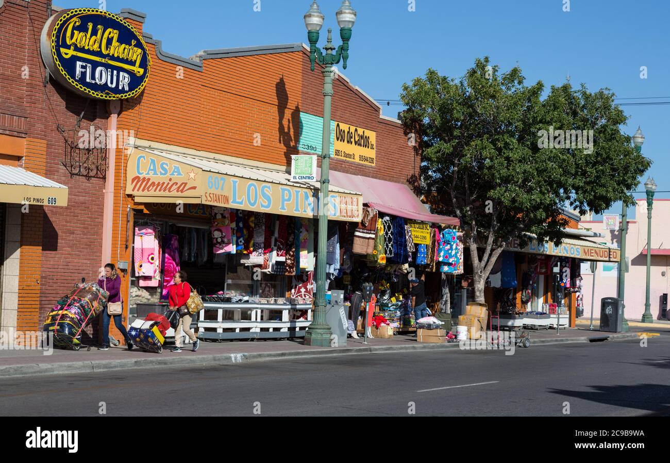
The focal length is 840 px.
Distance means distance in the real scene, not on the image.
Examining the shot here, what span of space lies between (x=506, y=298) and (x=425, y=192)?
27.9ft

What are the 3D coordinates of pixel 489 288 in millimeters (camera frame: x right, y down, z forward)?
(6279, 2306, 33969)

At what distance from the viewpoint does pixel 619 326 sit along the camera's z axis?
34188mm

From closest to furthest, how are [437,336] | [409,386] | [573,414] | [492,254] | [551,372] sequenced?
1. [573,414]
2. [409,386]
3. [551,372]
4. [437,336]
5. [492,254]

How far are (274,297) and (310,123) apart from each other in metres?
5.35

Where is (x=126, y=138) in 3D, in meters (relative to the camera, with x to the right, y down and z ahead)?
(-4.76, -2.13, 19.03)

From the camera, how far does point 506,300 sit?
3503 cm

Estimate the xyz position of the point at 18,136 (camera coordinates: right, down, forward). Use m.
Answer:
(-6.47, -1.95, 17.06)

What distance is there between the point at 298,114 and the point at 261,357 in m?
8.68

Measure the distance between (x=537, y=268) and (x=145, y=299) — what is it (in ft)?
73.3

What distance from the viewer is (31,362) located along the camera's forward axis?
14.0 metres

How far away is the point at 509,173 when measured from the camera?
25578 millimetres

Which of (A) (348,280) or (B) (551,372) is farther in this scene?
(A) (348,280)

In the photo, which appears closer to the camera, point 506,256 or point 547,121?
point 547,121

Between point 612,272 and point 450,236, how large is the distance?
3456cm

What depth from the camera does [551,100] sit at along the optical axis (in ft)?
86.9

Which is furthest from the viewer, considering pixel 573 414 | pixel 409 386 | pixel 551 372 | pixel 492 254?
pixel 492 254

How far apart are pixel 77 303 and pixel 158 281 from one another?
317 cm

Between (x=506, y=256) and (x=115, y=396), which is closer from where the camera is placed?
(x=115, y=396)

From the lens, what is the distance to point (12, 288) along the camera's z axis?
56.1 feet

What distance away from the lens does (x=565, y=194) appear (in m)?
27.6

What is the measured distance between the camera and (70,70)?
17.5 meters

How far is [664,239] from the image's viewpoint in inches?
2196
